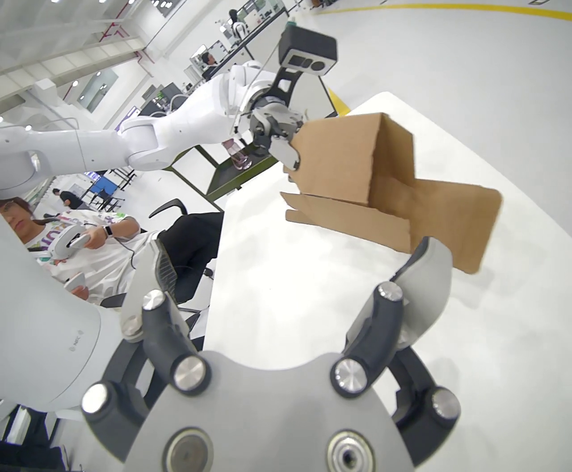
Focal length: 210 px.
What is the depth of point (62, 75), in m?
3.992
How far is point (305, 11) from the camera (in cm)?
419.3
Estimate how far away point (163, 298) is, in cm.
7.8
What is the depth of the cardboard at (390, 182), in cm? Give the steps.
Physical size: about 20.3 cm
Opposite edges: (300, 156), (497, 214)
Apparent size = sqrt((497 - 300)^2 + (214 - 156)^2) = 205 px
Depth = focal length * physical size / apparent size = 210 * 20.3 / 205 = 20.8 cm
